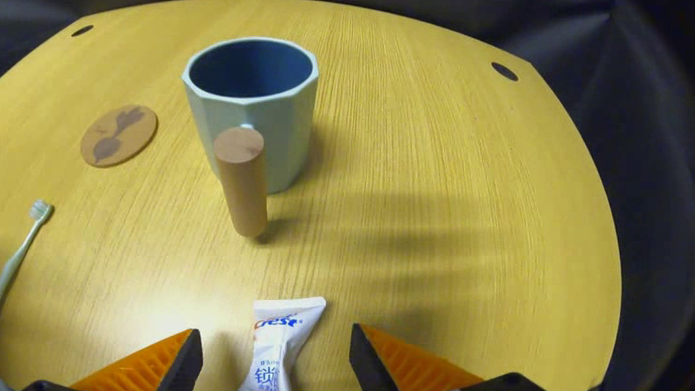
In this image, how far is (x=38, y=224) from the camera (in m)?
0.135

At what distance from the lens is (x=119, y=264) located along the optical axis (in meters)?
0.148

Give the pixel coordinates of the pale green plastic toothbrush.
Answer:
[8,278]

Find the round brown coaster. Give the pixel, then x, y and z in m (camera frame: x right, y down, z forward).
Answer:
[119,135], at (-0.199, -0.067, 0.201)

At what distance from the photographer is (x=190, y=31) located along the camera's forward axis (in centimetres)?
32.2

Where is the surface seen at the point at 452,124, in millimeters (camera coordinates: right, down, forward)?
(114, -83, 289)

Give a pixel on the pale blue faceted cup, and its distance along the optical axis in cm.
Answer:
(250,108), 12.7 cm

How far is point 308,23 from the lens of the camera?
0.373 metres

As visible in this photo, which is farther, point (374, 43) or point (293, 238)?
point (374, 43)

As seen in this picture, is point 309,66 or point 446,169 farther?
point 446,169

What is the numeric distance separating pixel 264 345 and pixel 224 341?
0.119 ft

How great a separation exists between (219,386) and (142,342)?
0.058 metres

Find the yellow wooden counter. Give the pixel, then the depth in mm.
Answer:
[466, 223], 223 mm

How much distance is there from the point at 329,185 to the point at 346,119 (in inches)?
3.27

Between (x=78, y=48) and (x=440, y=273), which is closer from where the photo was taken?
(x=440, y=273)

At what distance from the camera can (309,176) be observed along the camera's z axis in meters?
0.217

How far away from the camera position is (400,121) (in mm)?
272

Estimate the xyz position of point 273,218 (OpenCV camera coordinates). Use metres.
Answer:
(-0.049, 0.017, 0.192)

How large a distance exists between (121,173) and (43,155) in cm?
11.9

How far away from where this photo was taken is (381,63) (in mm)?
331

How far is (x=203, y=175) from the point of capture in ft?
0.659
